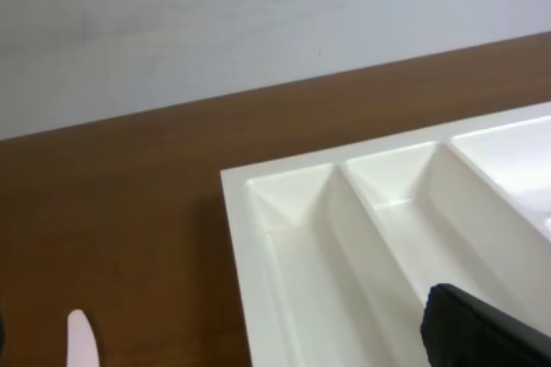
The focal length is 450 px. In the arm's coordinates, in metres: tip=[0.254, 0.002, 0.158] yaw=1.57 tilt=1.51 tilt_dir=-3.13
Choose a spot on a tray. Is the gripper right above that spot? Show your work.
Tray: at (493, 204)
Going straight down, the gripper lands: below the picture
Error right in the picture ≈ 0.158 m
Error up in the picture ≈ 0.164 m
Picture right, in the arm's axes = (cos(yaw), sin(yaw)) = (cos(1.57), sin(1.57)) = (0.001, 1.000)
Picture up, in the arm's axes = (-sin(yaw), cos(yaw)) = (-1.000, 0.001)
Move = error right · picture right + error up · picture up = 0.158 · (0.001, 1.000) + 0.164 · (-1.000, 0.001) = (-0.164, 0.158) m
Goal = tip + move = (0.254, 0.002) + (-0.164, 0.158) = (0.090, 0.160) m
Distance to move = √((-0.164)² + 0.158²) = 0.228 m
Lined up (within 0.02 m)? 0.228 ≥ 0.02, so no
